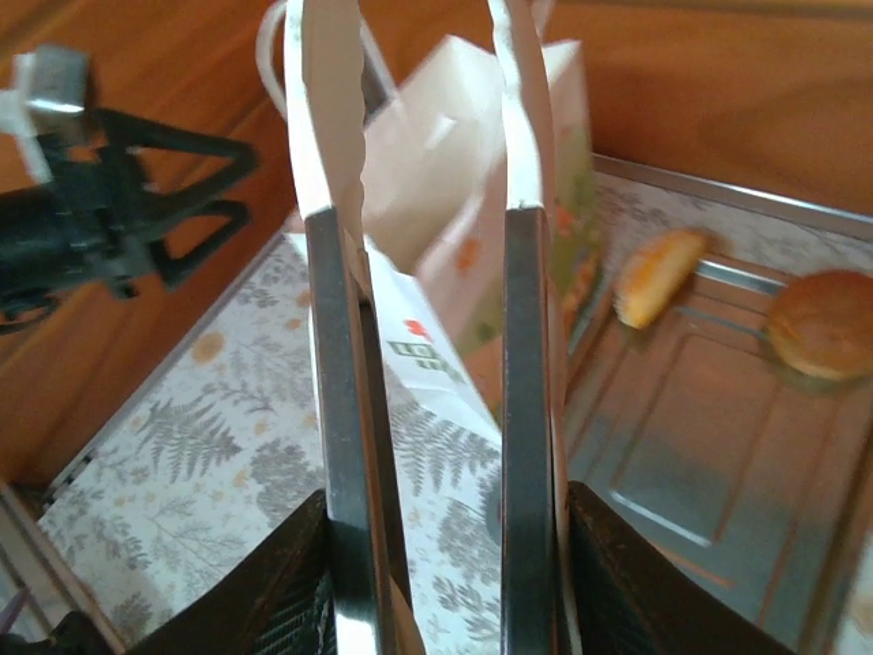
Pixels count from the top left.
Please report the distance between the fingertips and the tan bun at pixel (652,273).
approx. 44.1 cm
how much distance between gripper fingers and the tray at pixel (729,456)
approx. 42.8 cm
